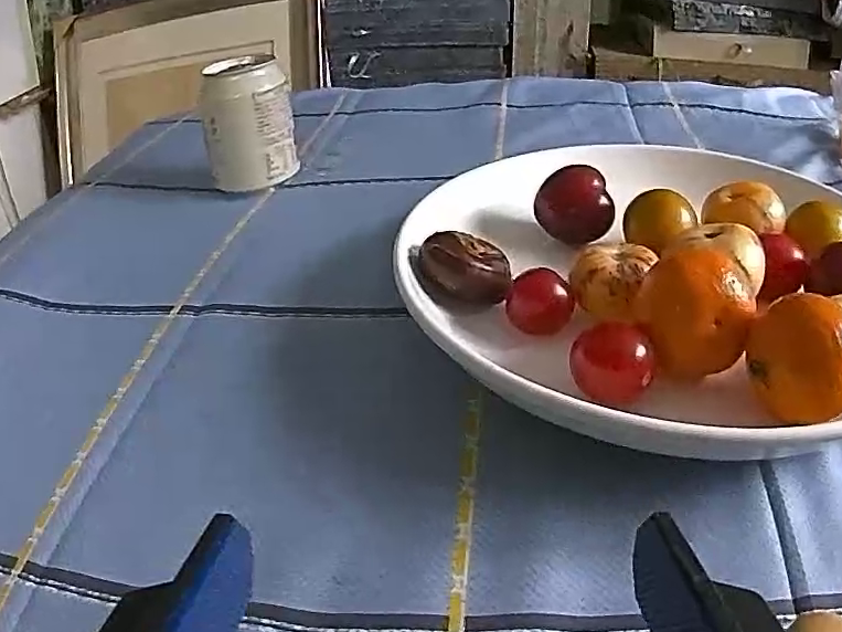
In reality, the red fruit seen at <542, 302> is 0.028 meters wide.
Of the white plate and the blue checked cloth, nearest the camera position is the white plate.
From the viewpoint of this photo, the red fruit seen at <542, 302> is 0.269 meters away.
